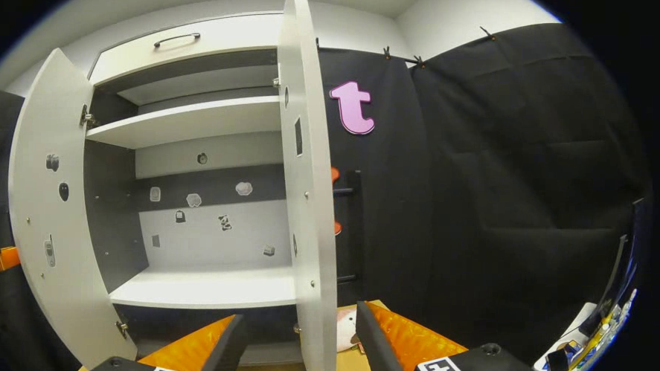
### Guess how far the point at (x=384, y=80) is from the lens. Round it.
The depth is 43 cm.

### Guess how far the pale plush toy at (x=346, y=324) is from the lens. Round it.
The depth is 25 cm.

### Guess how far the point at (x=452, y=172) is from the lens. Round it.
The depth is 40 cm.

